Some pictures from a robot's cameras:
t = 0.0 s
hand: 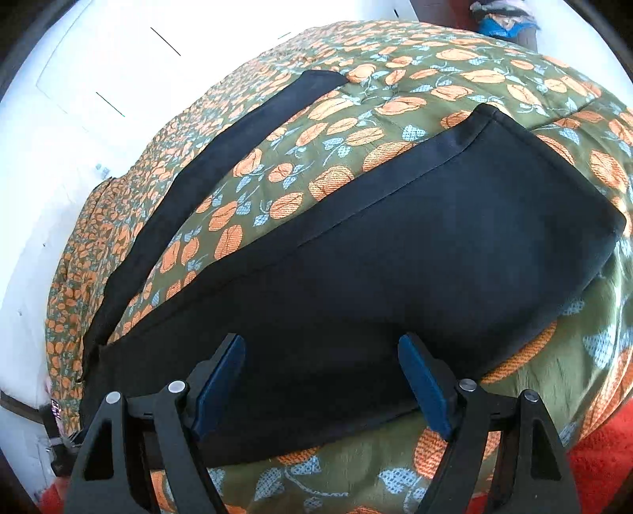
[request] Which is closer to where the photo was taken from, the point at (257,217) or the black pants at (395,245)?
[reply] black pants at (395,245)
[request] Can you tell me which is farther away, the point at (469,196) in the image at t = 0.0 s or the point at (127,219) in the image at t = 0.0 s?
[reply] point at (127,219) in the image at t = 0.0 s
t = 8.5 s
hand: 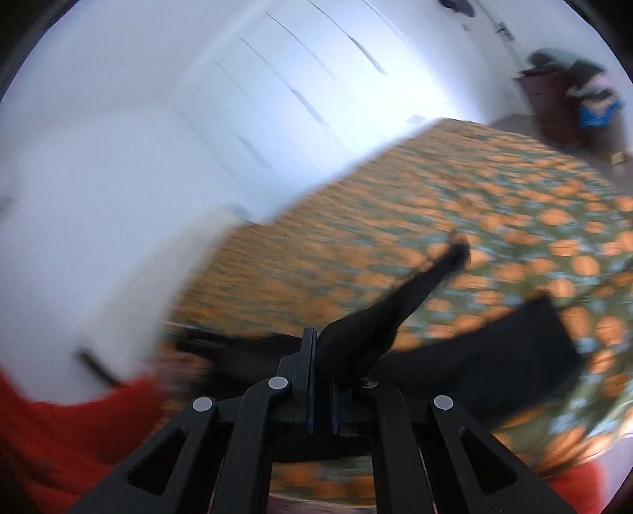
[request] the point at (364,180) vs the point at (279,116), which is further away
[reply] point at (279,116)
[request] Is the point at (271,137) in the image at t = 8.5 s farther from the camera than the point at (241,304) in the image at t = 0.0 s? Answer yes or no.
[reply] yes
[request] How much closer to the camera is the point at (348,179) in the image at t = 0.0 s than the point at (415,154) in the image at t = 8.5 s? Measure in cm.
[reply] 79.2
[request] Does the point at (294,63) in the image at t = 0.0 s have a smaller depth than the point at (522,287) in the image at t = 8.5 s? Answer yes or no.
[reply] no
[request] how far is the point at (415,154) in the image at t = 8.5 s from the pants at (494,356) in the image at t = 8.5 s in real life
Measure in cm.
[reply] 101.6
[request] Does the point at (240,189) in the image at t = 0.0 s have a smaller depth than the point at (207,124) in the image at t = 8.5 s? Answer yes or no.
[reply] yes
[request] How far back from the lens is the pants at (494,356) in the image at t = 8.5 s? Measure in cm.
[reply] 21.8
